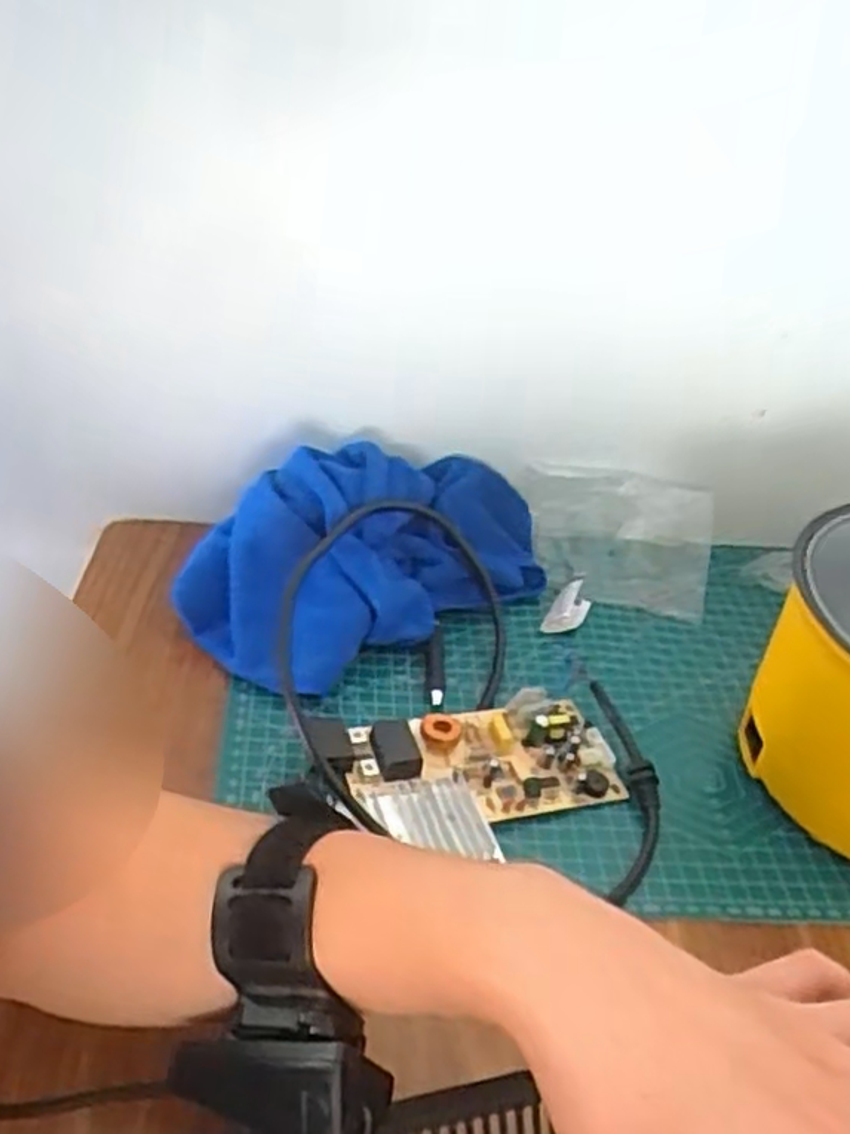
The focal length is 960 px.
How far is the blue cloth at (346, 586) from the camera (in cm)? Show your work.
Endpoints: (187, 634), (509, 483)
Actual span: about 21.5 cm
Span in the image = sqrt((509 - 187)^2 + (634 - 483)^2) = 356 px
Depth = focal length * actual span / span in the image = 960 * 21.5 / 356 = 58.0 cm
